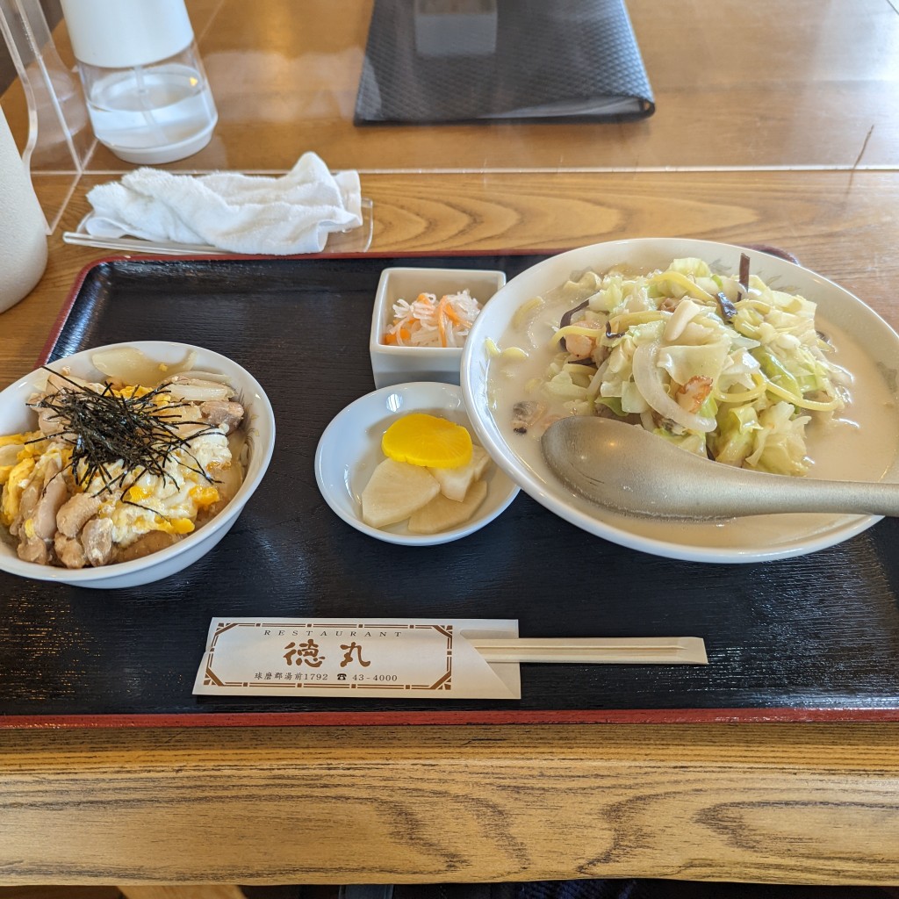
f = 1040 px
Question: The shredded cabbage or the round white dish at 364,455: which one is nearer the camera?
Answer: It looks like the shredded cabbage is nearer.

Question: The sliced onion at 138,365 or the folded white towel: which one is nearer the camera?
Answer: It looks like the sliced onion is nearer.

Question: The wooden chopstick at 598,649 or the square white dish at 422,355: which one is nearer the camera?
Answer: It looks like the wooden chopstick is nearer.

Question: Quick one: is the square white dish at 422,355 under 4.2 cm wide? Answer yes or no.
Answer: no

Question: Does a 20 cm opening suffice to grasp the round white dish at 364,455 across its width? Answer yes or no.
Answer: yes

